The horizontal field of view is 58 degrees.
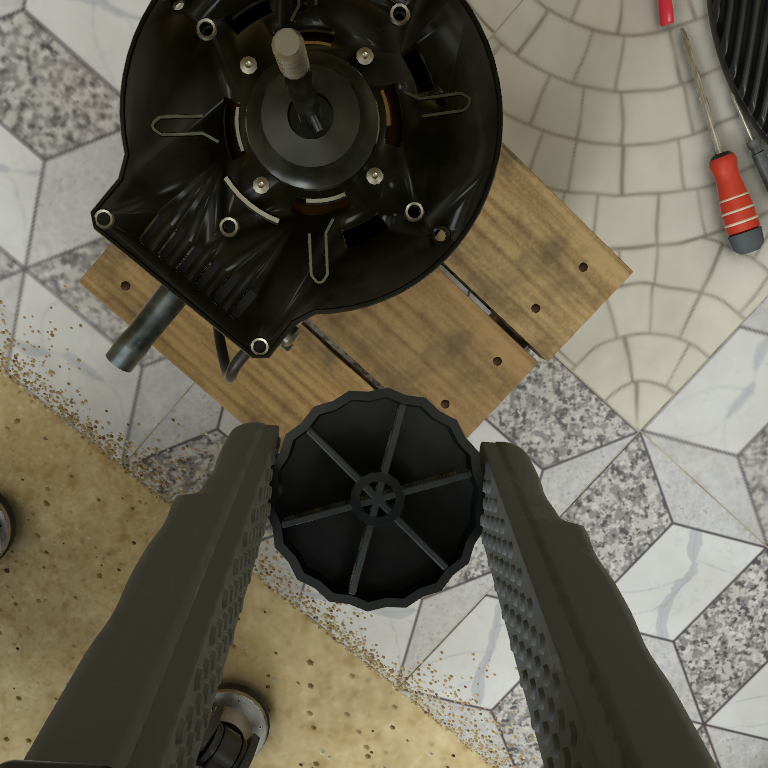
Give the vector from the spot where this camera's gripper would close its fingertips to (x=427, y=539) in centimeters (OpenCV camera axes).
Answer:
(1.2, 1.6, -0.9)

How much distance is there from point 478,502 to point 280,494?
0.146 ft

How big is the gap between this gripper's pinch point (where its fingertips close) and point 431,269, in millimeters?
109

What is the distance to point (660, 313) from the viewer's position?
723mm

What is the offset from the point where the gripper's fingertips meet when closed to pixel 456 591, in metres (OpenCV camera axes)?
(0.082, 0.210, 0.594)

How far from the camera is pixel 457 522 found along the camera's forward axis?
15.9 centimetres

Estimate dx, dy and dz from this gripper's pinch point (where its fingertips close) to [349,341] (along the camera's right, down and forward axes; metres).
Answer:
(-0.020, -0.046, 0.260)

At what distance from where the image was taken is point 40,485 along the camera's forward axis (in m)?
0.73

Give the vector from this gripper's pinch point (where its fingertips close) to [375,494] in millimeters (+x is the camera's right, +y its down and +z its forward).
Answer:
(0, 5, -14)

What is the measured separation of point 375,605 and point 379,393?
0.155 ft

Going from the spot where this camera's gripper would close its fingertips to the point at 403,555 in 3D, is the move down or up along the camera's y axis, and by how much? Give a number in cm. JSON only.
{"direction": "down", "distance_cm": 2.0}

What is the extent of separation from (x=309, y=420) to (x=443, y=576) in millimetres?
46

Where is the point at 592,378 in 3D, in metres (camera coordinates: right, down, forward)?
(0.222, -0.006, 0.731)

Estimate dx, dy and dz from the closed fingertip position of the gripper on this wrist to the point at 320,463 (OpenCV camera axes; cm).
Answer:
(-1.3, -0.1, -1.0)

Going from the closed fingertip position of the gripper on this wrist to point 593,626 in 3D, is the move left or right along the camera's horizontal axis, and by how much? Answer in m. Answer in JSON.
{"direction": "right", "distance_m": 0.032}

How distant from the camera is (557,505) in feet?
2.46

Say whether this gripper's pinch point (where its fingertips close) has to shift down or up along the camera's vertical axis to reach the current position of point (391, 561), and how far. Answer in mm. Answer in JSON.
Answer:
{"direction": "down", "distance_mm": 21}

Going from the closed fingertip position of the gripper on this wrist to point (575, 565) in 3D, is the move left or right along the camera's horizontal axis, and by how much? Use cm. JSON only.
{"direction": "right", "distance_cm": 3.4}

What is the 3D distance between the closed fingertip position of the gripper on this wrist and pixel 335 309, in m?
0.10

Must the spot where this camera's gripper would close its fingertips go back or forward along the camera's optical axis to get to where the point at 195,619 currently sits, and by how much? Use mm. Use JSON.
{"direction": "back", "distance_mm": 72}
